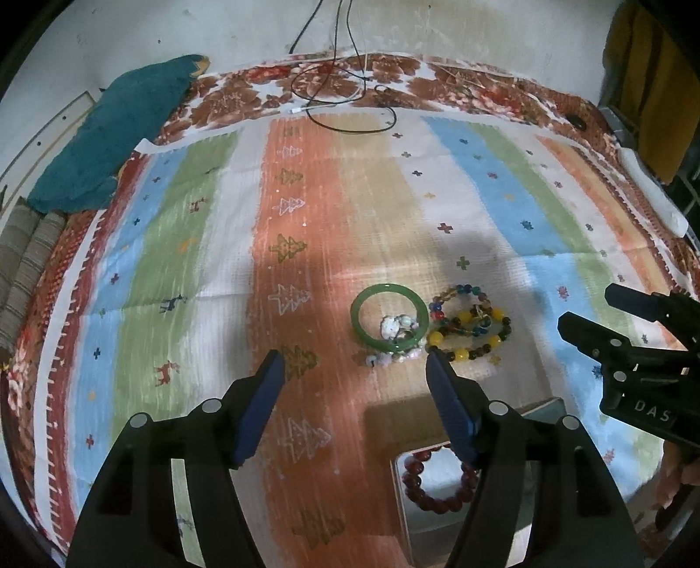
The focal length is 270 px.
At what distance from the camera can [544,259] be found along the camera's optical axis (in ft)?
0.962

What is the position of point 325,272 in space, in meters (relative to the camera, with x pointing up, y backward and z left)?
(0.016, -0.277, 0.030)

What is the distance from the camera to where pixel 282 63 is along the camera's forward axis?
582 mm

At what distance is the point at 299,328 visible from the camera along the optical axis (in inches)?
9.59

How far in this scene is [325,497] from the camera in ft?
0.539

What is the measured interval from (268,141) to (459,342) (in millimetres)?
435

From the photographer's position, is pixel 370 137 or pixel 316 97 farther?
pixel 316 97

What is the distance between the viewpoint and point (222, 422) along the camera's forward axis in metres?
0.067

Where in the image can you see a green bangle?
(388, 287)

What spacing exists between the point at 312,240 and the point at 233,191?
158mm

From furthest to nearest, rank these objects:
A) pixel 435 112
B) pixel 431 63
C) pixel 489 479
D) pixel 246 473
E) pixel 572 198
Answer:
1. pixel 431 63
2. pixel 435 112
3. pixel 572 198
4. pixel 246 473
5. pixel 489 479

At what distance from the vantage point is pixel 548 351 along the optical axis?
0.232m

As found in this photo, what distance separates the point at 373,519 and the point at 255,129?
0.608 metres

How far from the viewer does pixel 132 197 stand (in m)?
0.352

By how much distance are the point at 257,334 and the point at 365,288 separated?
0.376 ft

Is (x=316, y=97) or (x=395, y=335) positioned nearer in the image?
(x=395, y=335)

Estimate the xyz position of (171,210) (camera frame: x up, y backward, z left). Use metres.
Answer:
(0.119, -0.328, 0.278)

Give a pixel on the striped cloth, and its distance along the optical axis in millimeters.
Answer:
(306, 218), 315 millimeters

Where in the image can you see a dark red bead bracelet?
[416,481]

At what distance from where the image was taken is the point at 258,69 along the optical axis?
573mm

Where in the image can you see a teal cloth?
[110, 131]
